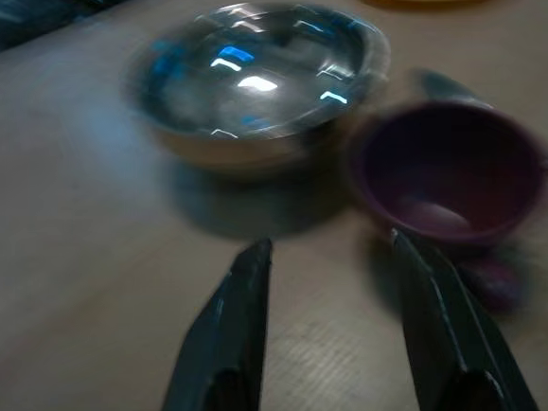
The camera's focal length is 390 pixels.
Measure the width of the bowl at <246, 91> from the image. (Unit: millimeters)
around 169mm

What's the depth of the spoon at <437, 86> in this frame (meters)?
around 0.324m

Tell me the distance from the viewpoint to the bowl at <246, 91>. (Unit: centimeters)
around 30.1cm

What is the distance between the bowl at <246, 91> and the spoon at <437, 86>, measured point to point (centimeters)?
around 16.0cm

